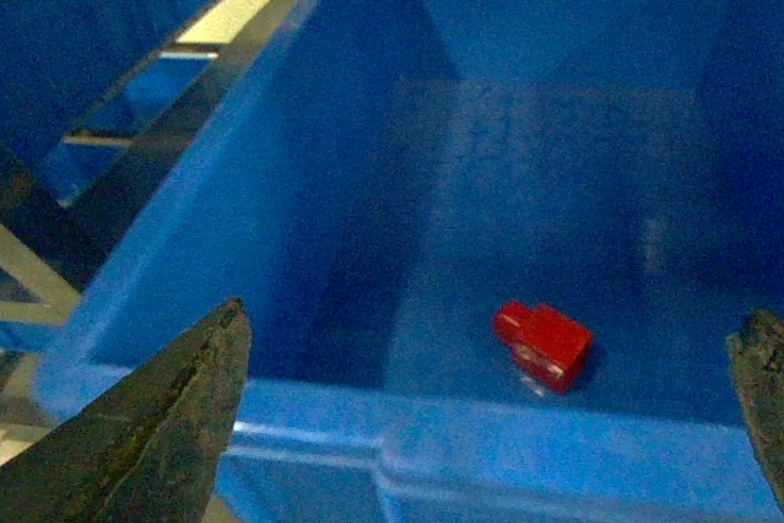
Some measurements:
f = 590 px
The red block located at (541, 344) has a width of 6.1 centimeters.
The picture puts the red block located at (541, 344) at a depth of 34.6 centimeters.
